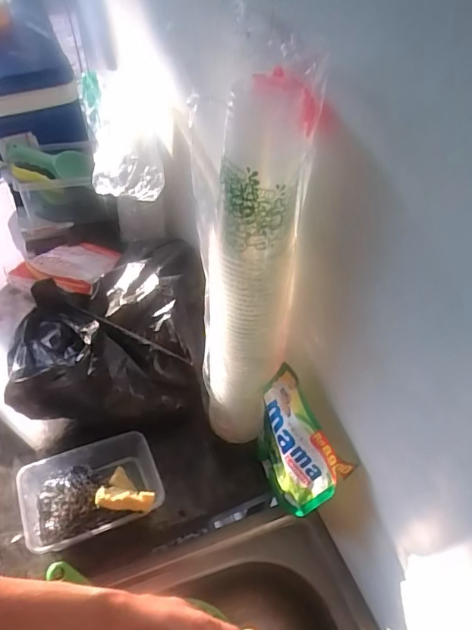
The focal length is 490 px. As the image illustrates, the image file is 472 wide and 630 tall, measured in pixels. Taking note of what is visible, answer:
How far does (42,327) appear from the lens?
77.7 centimetres

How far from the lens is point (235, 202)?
17.46 inches

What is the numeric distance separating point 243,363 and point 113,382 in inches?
7.86

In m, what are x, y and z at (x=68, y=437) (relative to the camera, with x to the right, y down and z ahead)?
(-0.245, 0.179, 0.716)

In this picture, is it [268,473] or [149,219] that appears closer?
[268,473]

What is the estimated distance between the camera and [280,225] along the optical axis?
46.0 centimetres

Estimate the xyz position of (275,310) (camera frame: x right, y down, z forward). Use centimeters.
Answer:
(4.4, -0.5, 53.8)

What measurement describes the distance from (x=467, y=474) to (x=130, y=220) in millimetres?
758

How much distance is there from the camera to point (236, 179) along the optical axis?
42.8 cm

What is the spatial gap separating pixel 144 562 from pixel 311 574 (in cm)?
22.4

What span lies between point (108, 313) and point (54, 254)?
0.239 m

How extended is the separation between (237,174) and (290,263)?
4.71 inches

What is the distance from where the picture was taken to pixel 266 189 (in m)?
0.428

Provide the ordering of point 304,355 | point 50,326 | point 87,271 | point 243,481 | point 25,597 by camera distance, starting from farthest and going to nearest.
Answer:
point 87,271, point 50,326, point 243,481, point 304,355, point 25,597

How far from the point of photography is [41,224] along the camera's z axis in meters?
1.055

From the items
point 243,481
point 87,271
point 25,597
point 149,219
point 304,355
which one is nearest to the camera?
point 25,597

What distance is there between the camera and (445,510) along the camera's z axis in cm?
41.1

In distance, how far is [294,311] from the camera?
1.805 feet

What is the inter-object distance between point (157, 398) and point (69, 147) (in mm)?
641

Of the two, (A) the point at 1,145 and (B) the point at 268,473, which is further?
(A) the point at 1,145

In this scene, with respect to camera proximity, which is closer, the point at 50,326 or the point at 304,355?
the point at 304,355

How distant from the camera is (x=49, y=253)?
36.19 inches

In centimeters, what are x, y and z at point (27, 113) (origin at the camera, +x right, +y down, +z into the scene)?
(-43.4, -42.0, 102.0)
